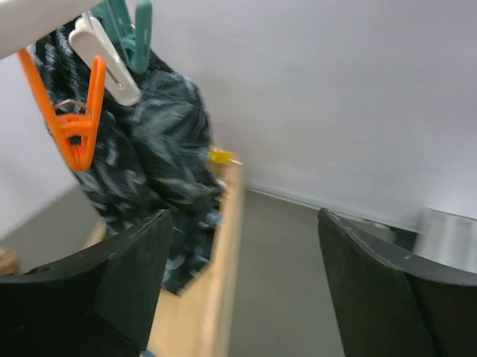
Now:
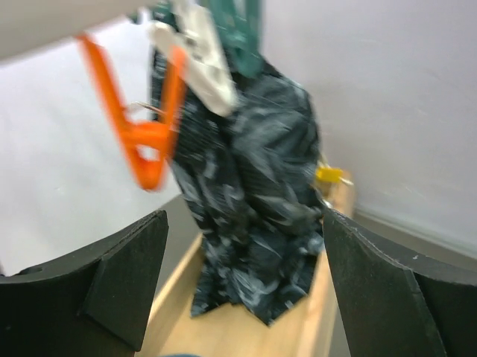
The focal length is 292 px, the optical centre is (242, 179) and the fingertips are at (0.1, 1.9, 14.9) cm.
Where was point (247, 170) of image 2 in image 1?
[146, 156]
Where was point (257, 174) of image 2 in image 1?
[156, 159]
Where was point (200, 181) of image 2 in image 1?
[99, 171]
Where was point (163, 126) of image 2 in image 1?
[85, 117]
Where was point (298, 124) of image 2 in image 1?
[190, 113]
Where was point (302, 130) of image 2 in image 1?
[194, 118]
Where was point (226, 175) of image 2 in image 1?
[127, 162]
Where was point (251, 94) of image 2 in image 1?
[146, 87]
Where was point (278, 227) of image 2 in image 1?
[179, 207]
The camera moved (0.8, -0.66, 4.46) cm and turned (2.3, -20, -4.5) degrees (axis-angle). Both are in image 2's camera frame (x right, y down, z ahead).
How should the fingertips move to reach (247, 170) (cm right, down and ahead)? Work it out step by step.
In image 1: (146, 156)
Lens distortion: small
With the camera's turn undone = (146, 156) rotated by (-2.3, 20, 4.5) degrees = (253, 166)
Disparity in x = 253 - 247 = 6 px, too small to triangulate
Estimated depth ≈ 29.9 cm
Right of the camera = (x - centre x) · depth / focal length = (247 - 242) · 29.9 / 292 = 0.5 cm
Down from the camera = (y - centre y) · depth / focal length = (170 - 179) · 29.9 / 292 = -0.9 cm
Offset = (right, down, depth) - fingertips = (0.5, -0.9, 29.9) - (0.1, 1.9, 14.9) = (0.4, -2.8, 15.0) cm
If I closed now, would that point be between the fingertips? no
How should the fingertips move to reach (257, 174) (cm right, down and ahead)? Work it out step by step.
In image 1: (156, 159)
Lens distortion: small
With the camera's turn undone = (156, 159) rotated by (-2.3, 20, 4.5) degrees = (262, 169)
Disparity in x = 262 - 257 = 5 px, too small to triangulate
Estimated depth ≈ 29.8 cm
Right of the camera = (x - centre x) · depth / focal length = (257 - 242) · 29.8 / 292 = 1.5 cm
Down from the camera = (y - centre y) · depth / focal length = (174 - 179) · 29.8 / 292 = -0.5 cm
Offset = (right, down, depth) - fingertips = (1.5, -0.5, 29.8) - (0.1, 1.9, 14.9) = (1.4, -2.4, 14.9) cm
If I closed now, would that point be between the fingertips? no
